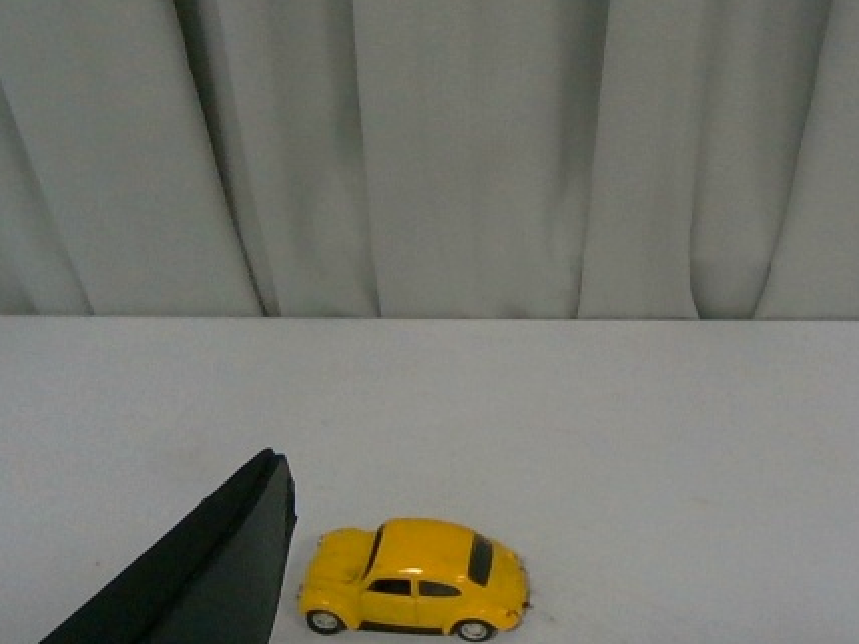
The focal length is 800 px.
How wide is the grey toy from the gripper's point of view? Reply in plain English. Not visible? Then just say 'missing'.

missing

